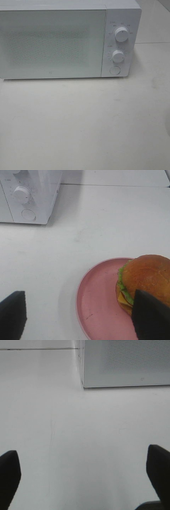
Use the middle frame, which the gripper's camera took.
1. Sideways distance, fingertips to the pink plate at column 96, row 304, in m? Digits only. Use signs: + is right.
0.039
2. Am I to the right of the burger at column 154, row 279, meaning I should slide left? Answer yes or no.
No.
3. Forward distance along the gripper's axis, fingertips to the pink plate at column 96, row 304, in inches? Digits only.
8.7
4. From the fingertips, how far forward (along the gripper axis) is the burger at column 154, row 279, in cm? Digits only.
16.2
